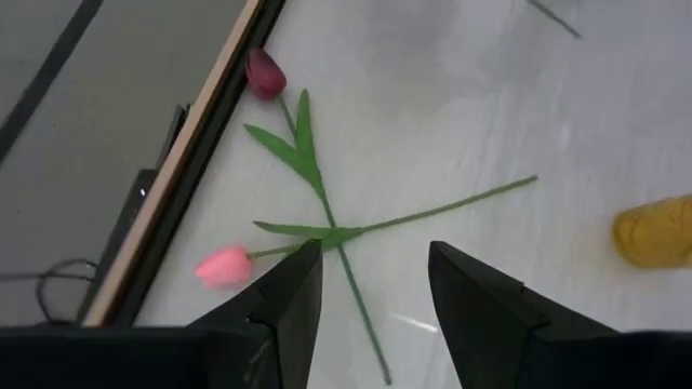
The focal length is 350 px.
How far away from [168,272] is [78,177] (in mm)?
1131

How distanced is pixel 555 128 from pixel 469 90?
101mm

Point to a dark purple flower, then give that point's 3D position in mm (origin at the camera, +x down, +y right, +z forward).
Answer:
[265,74], at (-120, -80, 337)

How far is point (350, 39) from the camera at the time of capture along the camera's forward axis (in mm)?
392

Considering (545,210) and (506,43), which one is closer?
(545,210)

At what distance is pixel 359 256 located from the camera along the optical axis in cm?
33.3

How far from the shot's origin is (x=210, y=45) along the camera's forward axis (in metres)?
1.332

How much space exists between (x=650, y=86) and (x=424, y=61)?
0.261 metres

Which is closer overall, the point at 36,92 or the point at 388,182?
the point at 388,182

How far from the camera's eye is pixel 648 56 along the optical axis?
0.405 m

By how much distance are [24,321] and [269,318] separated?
1.407 m

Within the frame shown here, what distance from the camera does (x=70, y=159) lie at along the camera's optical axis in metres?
1.179

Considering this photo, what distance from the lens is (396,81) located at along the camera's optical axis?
38.1 centimetres

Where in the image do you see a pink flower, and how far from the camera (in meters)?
(225,265), 0.298 meters

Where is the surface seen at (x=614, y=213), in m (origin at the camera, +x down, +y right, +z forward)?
(0.016, 0.273, 0.355)

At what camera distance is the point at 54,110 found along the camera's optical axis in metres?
1.222

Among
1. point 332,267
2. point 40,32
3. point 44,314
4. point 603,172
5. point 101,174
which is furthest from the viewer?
point 40,32

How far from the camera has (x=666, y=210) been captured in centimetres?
30.0

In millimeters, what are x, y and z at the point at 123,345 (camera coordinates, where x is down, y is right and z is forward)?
(15, -23, 35)
